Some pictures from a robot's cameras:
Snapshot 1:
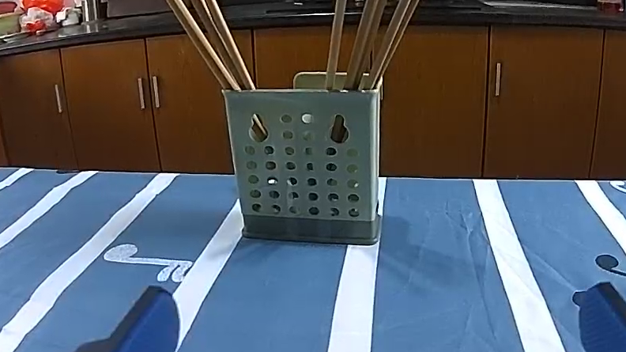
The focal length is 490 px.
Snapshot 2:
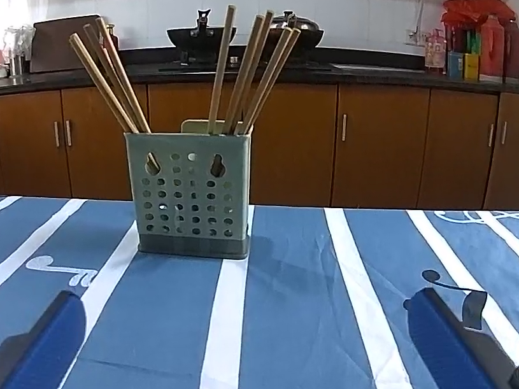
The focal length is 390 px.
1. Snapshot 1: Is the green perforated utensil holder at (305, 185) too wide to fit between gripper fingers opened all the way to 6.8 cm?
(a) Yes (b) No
a
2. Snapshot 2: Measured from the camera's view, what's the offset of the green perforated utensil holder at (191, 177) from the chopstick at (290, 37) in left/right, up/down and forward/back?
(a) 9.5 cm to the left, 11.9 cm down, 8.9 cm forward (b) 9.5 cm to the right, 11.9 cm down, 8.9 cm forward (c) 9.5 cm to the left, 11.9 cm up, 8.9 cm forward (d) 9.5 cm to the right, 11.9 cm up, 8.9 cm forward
a
